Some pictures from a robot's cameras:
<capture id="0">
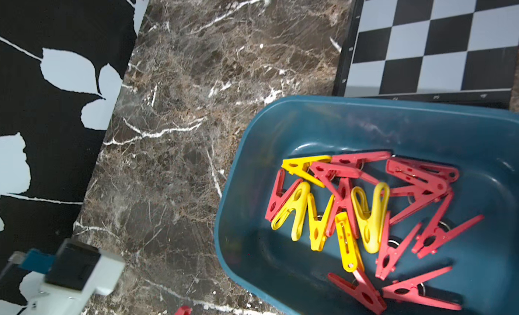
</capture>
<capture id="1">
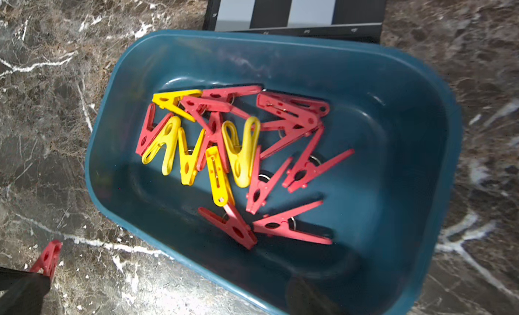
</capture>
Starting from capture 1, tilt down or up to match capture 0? Up.
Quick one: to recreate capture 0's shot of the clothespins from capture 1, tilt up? Yes.
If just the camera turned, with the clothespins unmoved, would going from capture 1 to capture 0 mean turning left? Yes.
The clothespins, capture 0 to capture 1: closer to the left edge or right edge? Left edge.
